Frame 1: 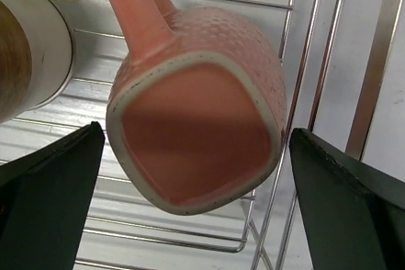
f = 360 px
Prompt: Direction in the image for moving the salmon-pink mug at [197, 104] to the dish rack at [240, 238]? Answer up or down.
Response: down

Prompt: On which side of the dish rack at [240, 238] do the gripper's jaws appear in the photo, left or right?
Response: left

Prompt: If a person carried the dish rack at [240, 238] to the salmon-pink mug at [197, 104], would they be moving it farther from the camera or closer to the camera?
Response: closer

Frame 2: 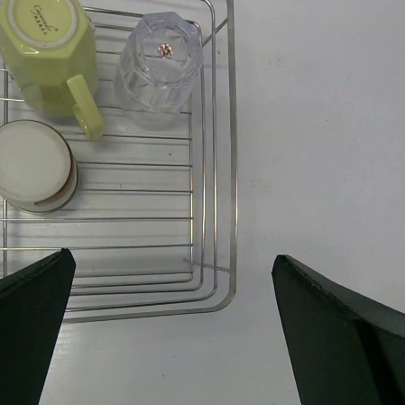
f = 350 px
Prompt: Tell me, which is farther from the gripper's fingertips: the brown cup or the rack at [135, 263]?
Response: rack

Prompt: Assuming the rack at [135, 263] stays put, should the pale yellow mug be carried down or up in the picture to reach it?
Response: down

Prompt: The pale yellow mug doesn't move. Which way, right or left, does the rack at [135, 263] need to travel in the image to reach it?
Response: left

